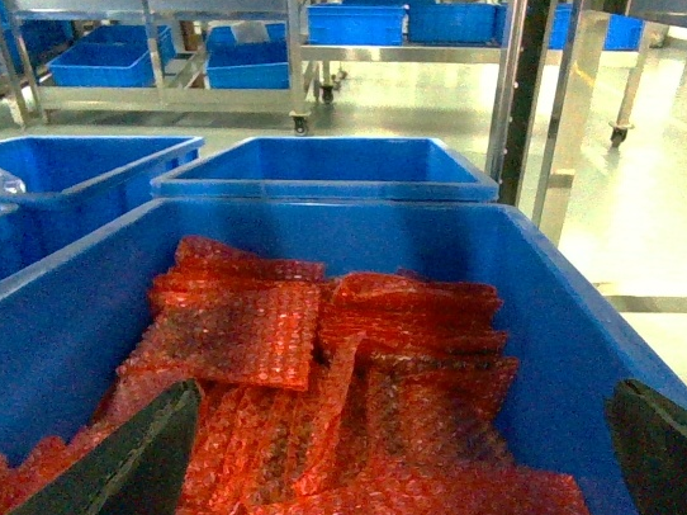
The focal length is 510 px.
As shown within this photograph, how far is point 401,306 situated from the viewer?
41.7 cm

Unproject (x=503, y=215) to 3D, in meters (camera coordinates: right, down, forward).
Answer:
(0.148, -0.039, 0.468)

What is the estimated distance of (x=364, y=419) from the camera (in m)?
0.331

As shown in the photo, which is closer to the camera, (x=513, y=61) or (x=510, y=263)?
(x=510, y=263)

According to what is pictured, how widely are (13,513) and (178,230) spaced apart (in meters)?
0.460

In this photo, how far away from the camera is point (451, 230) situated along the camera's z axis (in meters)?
0.499

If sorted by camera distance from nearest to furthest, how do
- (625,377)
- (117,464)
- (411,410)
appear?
(117,464), (625,377), (411,410)

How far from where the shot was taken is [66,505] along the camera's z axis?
0.066m

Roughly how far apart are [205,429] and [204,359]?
0.076 metres

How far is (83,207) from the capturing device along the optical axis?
0.562 metres

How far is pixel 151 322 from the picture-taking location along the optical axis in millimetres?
445

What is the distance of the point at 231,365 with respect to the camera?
1.155 feet

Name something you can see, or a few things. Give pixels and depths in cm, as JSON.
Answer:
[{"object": "full bin", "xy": [548, 294], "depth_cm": 32.9}]

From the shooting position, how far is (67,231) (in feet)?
1.763

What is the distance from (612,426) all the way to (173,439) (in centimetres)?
8.4

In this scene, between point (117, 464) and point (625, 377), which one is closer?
point (117, 464)

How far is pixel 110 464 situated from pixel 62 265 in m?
0.306

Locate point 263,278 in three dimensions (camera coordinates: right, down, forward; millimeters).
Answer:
(-74, 20, 467)
